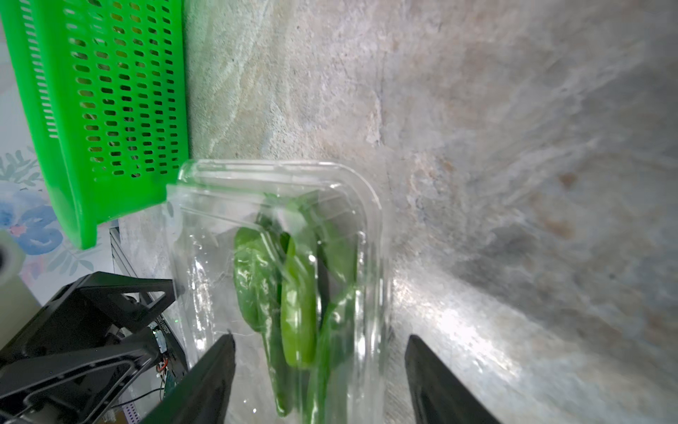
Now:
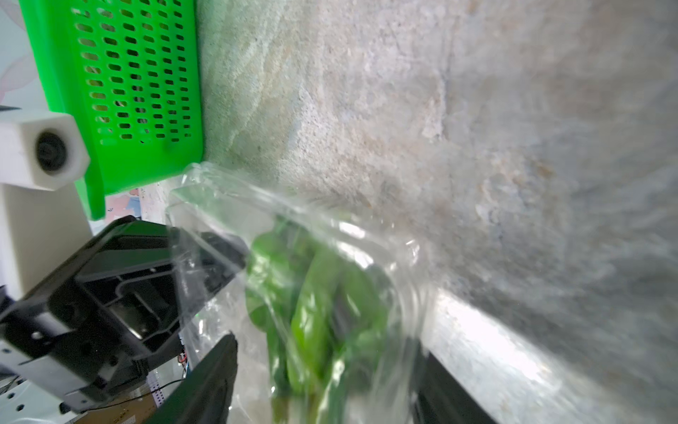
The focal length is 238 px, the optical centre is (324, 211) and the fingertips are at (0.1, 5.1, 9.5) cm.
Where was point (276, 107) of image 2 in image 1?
[251, 118]
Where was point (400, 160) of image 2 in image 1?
[351, 161]
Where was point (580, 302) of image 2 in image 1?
[478, 264]
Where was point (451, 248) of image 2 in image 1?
[391, 231]
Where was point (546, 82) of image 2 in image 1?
[444, 102]
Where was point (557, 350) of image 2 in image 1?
[467, 303]
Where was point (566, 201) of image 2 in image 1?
[463, 188]
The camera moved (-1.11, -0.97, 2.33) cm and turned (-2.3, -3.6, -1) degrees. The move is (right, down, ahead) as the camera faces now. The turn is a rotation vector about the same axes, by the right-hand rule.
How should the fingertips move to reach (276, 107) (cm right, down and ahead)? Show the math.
Match in image 1: (251, 118)
Lens distortion: small
Corrected for the turn = (251, 118) rotated by (2.3, 3.6, 1) degrees = (268, 107)
Parallax in x = 268 - 276 = -8 px, too small to triangulate
Depth: about 16.4 cm
Right of the camera: about -3.3 cm
Down from the camera: about -6.7 cm
From the fingertips = (right, down, depth) - fingertips = (-3.3, -6.7, 16.4) - (0.1, 5.1, 9.5) = (-3.4, -11.8, 6.9) cm
Between the fingers? no
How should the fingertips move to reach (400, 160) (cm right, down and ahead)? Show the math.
Match in image 1: (351, 161)
Lens distortion: small
Corrected for the turn = (351, 161) rotated by (2.3, 3.6, 1) degrees = (368, 151)
Parallax in x = 368 - 400 = -32 px
Pixels from centre = 368 - 324 = 44 px
Depth = (focal length * move right - pixels from centre * move ahead) / parallax = (238 * (-1.11) - 44 * 2.33) / (-32) = (-264.18 - 102.52) / (-32) = -366.7 / (-32) = 11.5 cm
Right of the camera: about 3.7 cm
Down from the camera: about -2.3 cm
From the fingertips = (right, down, depth) - fingertips = (3.7, -2.3, 11.5) - (0.1, 5.1, 9.5) = (3.6, -7.4, 2.0) cm
Between the fingers? no
